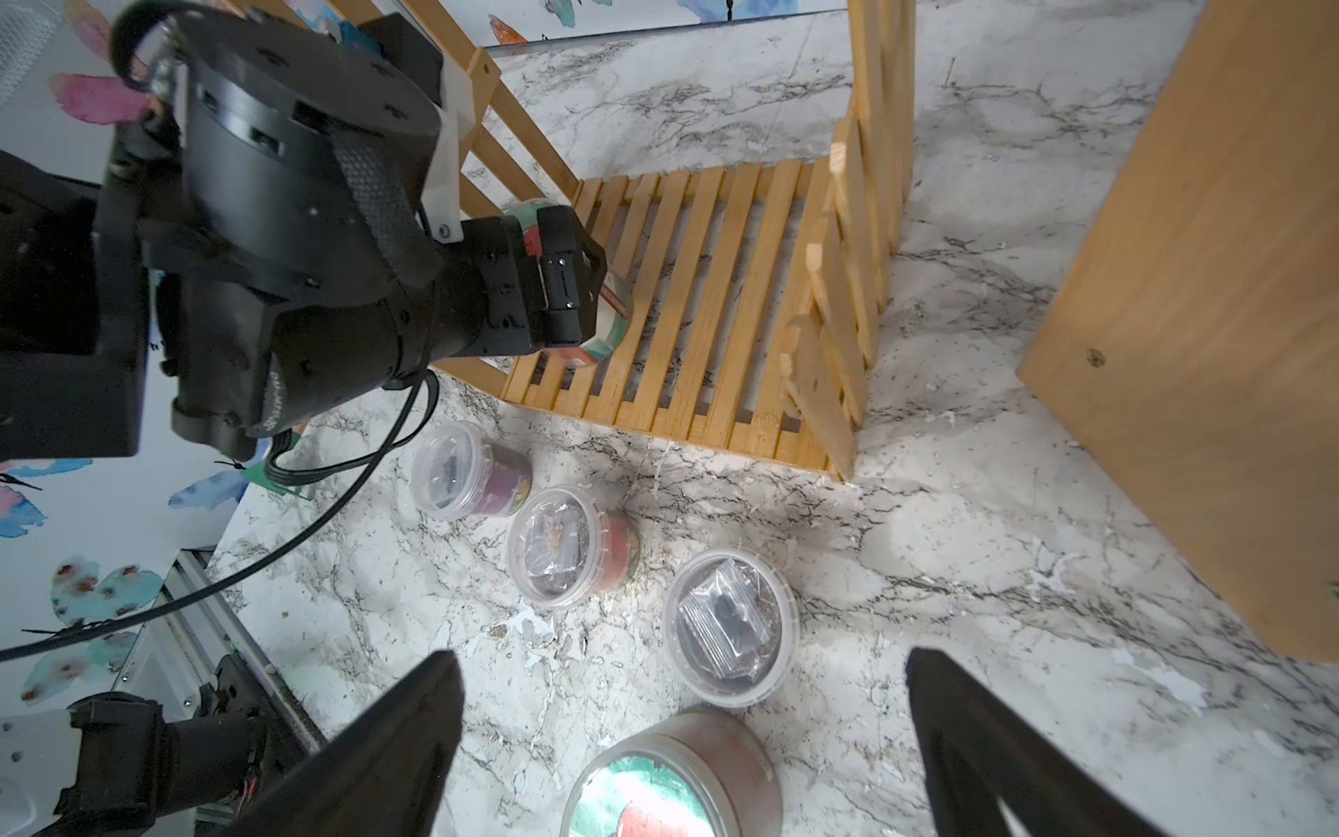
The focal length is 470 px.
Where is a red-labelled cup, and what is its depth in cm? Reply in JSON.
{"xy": [574, 542], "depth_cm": 28.8}
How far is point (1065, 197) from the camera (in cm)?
28.3
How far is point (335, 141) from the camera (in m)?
0.121
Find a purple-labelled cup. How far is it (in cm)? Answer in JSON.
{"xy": [471, 471], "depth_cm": 33.3}
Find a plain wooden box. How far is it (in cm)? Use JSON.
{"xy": [1195, 291], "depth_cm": 13.8}
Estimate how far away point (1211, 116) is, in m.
0.111
